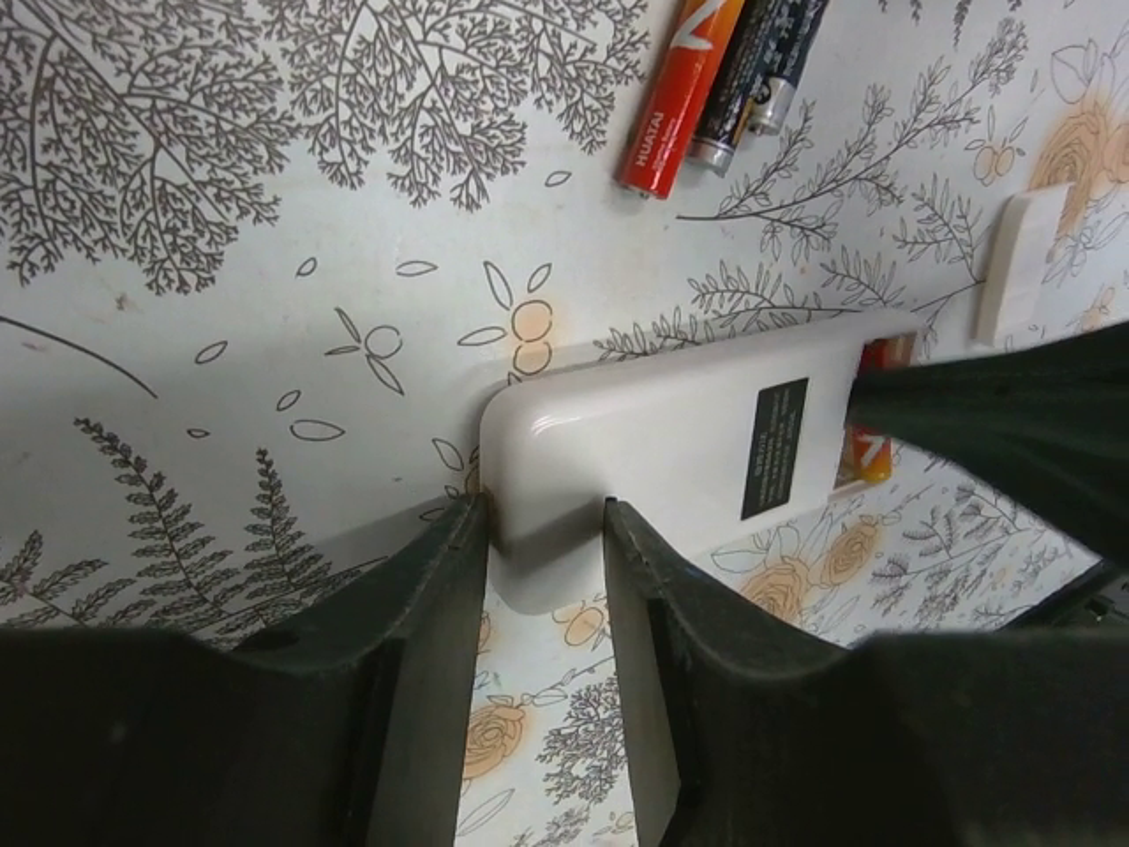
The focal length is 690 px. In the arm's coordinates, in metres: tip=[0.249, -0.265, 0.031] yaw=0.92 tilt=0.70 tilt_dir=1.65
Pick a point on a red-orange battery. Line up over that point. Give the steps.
Red-orange battery: at (641, 168)
Spot straight below the gripper: (544, 513)
Error right in the picture ≈ 0.024 m
Error up in the picture ≈ 0.069 m
Picture right, in the arm's axes = (cos(yaw), sin(yaw)) = (cos(0.92), sin(0.92)) = (0.606, 0.796)
Picture up, in the arm's axes = (-sin(yaw), cos(yaw)) = (-0.796, 0.606)
Move = error right × picture right + error up × picture up = 0.024 × (0.606, 0.796) + 0.069 × (-0.796, 0.606) = (-0.040, 0.061) m
Goal = tip + move = (0.249, -0.265) + (-0.040, 0.061) = (0.209, -0.204) m
Length of the move = √((-0.040)² + 0.061²) = 0.073 m
Lined up before moving (within 0.02 m)? 0.073 ≥ 0.02, so no
